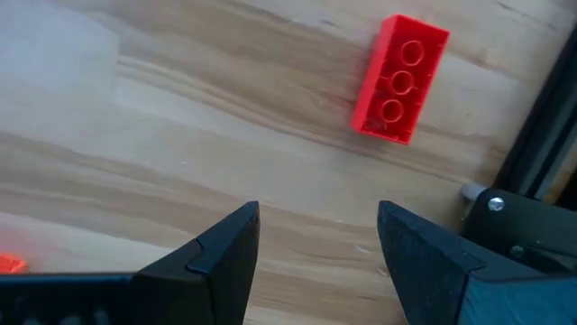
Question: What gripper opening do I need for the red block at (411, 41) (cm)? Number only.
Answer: 3.5

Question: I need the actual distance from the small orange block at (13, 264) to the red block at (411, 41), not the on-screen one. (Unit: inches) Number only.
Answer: 11.3

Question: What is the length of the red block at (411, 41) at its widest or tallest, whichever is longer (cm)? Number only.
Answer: 6.3

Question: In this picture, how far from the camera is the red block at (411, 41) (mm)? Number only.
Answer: 155

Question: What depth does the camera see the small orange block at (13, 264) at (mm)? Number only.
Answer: 193

